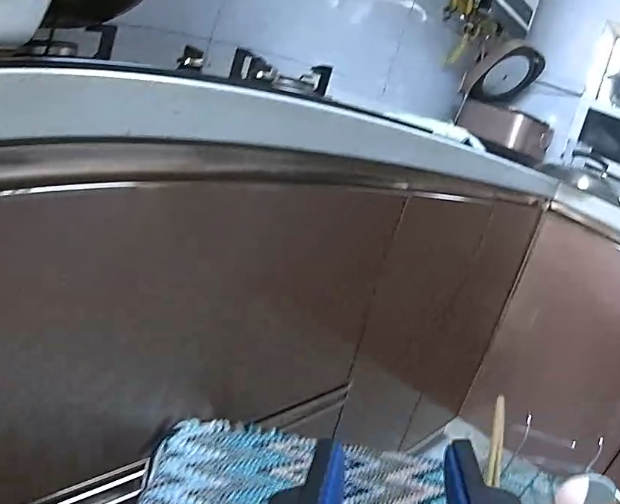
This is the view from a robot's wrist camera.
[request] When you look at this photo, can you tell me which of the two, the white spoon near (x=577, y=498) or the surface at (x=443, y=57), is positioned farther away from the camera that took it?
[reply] the surface at (x=443, y=57)
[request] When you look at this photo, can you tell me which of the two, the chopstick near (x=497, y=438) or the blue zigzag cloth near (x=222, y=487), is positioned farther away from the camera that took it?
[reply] the blue zigzag cloth
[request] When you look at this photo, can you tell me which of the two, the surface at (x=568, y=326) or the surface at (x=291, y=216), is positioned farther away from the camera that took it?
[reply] the surface at (x=568, y=326)
